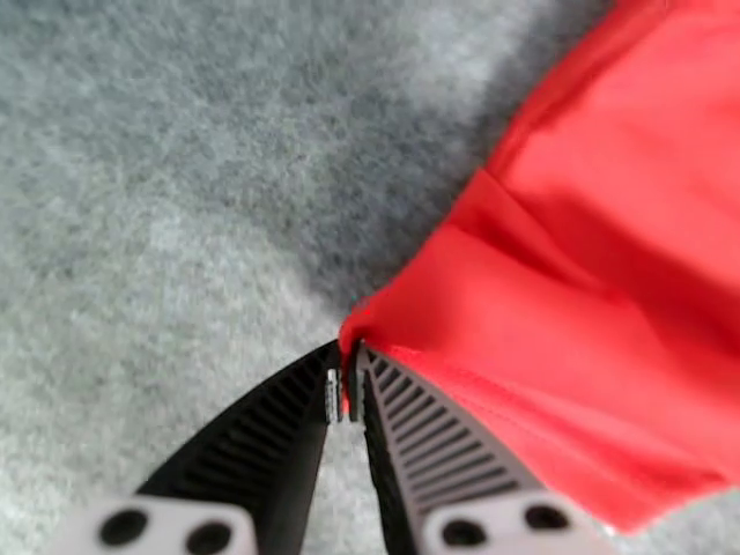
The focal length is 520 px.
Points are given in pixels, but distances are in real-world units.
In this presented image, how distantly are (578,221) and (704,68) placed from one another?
0.04 m

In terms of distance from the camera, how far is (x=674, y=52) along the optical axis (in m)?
0.11

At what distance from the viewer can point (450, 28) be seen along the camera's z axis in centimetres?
11.2

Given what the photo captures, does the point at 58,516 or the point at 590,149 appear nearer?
the point at 590,149

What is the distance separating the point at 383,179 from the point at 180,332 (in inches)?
2.61

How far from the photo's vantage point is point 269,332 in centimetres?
13.9

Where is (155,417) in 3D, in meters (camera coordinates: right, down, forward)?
(-0.058, 0.041, 0.149)

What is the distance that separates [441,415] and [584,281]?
5.7 centimetres

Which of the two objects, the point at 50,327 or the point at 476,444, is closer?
the point at 476,444

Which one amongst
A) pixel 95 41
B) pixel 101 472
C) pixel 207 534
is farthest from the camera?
pixel 101 472

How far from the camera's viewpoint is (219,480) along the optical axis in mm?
84

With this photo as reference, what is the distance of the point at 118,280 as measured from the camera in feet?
0.44

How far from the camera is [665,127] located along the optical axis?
0.389ft

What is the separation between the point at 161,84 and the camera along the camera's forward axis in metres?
0.12

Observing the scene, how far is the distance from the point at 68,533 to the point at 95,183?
8.2 cm

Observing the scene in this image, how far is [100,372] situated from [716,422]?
16.1 cm

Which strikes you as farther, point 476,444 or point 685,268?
point 685,268

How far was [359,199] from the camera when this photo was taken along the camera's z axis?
12.6 centimetres

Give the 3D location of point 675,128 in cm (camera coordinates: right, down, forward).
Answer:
(7.1, -3.3, 11.9)

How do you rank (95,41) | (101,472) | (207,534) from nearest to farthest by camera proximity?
(207,534)
(95,41)
(101,472)

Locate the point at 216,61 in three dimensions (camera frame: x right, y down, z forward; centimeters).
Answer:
(-3.1, -4.6, 11.4)

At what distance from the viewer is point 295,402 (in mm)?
108
